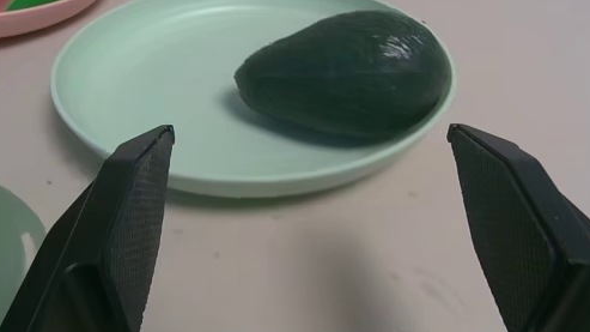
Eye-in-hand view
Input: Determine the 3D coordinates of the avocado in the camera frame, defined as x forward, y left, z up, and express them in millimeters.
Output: 189, -36, 16
